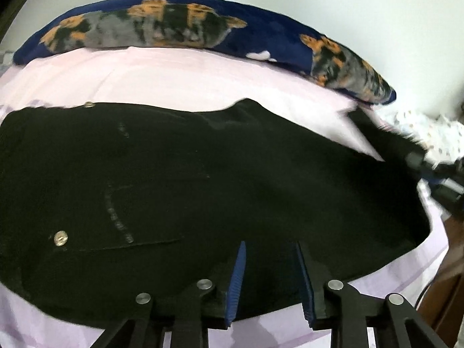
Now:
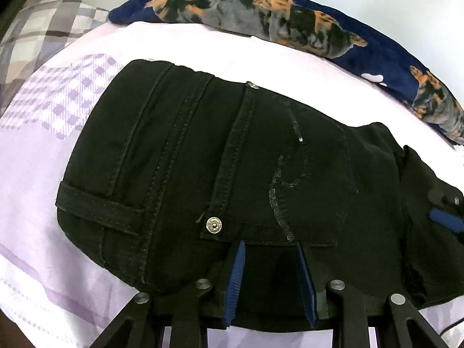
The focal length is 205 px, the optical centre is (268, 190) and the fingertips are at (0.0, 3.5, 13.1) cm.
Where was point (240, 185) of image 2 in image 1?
[79, 200]
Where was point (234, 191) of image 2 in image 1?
[74, 206]
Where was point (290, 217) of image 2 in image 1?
[125, 220]
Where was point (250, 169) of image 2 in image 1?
[88, 186]
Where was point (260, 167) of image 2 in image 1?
[95, 179]
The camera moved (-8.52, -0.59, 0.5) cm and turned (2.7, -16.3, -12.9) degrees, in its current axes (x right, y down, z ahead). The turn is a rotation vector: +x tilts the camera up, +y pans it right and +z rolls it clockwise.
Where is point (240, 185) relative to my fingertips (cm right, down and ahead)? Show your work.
In image 1: (79, 200)
Lens distortion: too large to triangulate
Depth by eye ≈ 12.9 cm
Right of the camera = (x - centre x) * depth / focal length = (240 - 268) * 12.9 / 205 = -1.8 cm
Down from the camera = (y - centre y) * depth / focal length = (185 - 190) * 12.9 / 205 = -0.3 cm
Offset = (right, down, depth) - fingertips = (-1.8, -0.3, 12.9) - (0.0, 3.5, 13.1) = (-1.8, -3.8, -0.2) cm
Would closing now pinch that exact spot? no
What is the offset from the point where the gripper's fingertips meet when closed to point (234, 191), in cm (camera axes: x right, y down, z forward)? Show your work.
In image 1: (74, 206)
Lens distortion: too large to triangulate
Depth by eye ≈ 12.7 cm
Right of the camera = (x - centre x) * depth / focal length = (234 - 268) * 12.7 / 205 = -2.1 cm
Down from the camera = (y - centre y) * depth / focal length = (191 - 190) * 12.7 / 205 = 0.1 cm
Offset = (right, down, depth) - fingertips = (-2.1, 0.1, 12.7) - (0.0, 3.5, 13.1) = (-2.1, -3.4, -0.4) cm
Would closing now pinch that exact spot? no
